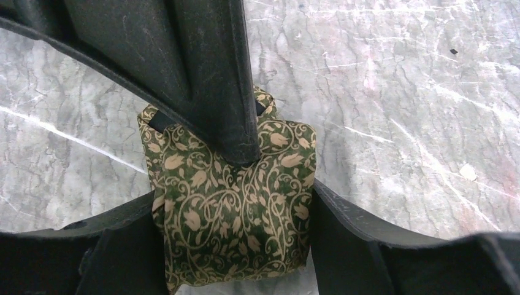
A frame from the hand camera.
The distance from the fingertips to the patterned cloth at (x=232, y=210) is 50 millimeters.
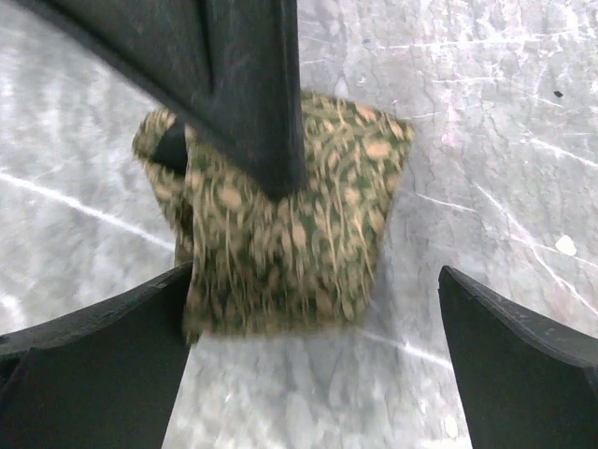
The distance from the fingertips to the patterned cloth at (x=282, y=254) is 35 millimeters.
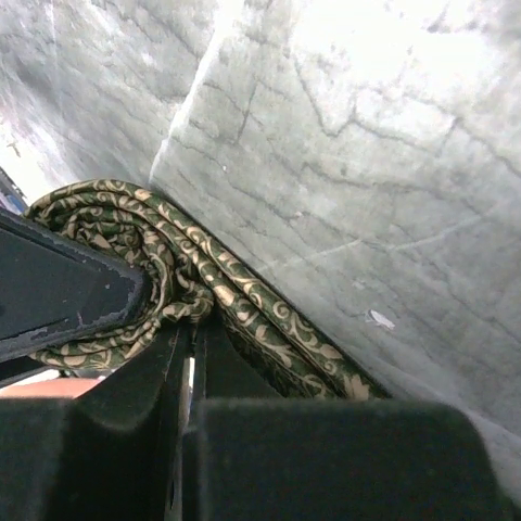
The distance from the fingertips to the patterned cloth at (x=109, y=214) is 44 millimeters.
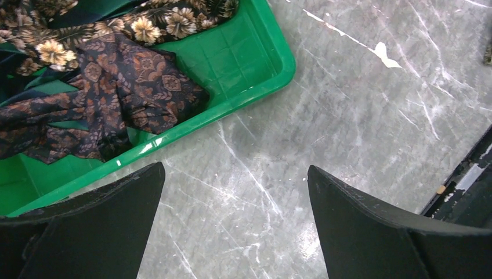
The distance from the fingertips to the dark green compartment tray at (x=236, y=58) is 166 millimeters.
